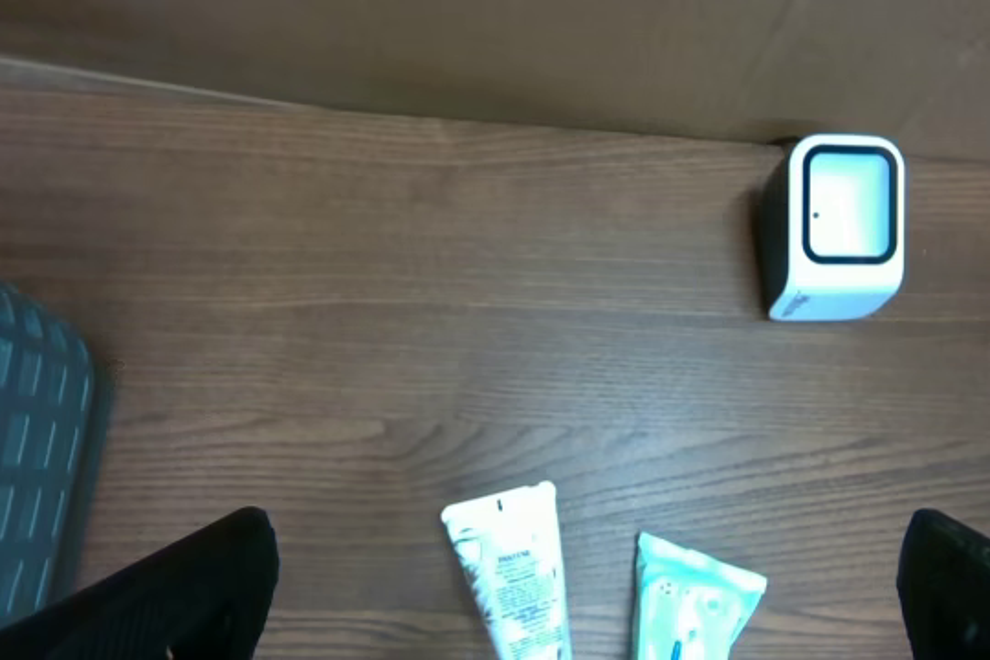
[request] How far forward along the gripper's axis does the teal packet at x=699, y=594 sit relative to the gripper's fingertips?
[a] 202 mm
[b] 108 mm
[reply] a
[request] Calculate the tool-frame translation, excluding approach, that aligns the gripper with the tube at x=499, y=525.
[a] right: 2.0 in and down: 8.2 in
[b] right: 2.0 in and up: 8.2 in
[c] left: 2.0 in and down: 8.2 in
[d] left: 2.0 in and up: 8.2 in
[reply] c
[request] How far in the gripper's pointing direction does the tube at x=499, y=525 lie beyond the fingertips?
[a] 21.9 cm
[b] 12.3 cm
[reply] a
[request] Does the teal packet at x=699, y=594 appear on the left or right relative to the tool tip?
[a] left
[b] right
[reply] b
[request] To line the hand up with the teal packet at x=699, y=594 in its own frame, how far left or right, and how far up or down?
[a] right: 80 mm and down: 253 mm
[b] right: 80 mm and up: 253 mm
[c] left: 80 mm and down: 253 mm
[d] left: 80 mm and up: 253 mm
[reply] a
